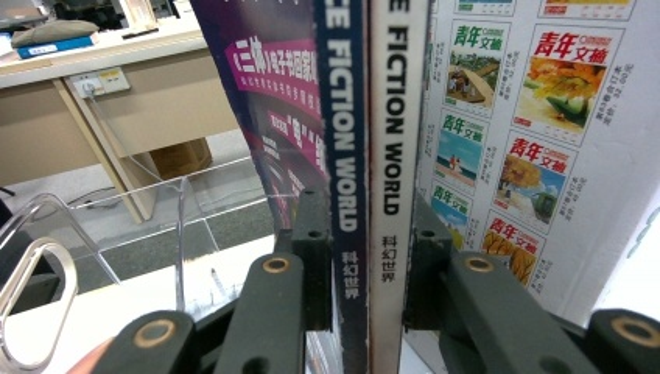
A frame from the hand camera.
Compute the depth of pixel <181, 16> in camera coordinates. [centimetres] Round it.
141 cm

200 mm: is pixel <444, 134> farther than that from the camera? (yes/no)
No

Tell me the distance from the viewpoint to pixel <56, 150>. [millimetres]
1325 mm

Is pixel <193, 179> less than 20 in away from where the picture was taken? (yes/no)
Yes

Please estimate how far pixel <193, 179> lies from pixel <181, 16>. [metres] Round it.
1.47 m

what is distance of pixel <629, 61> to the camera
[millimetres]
91 mm

